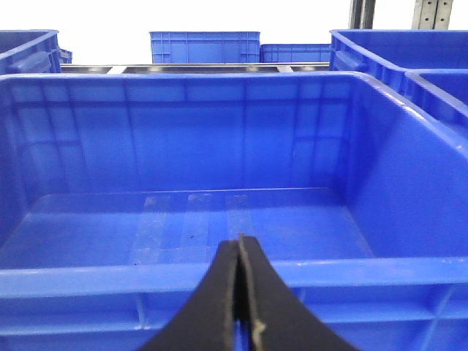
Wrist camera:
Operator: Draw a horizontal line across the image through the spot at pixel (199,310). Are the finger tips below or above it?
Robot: above
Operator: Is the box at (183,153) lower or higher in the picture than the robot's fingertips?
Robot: higher
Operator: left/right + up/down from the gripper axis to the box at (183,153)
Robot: left 6.0 centimetres, then down 6.3 centimetres
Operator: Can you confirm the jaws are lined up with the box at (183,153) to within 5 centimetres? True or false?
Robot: false
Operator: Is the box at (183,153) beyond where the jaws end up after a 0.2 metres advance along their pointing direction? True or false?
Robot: true
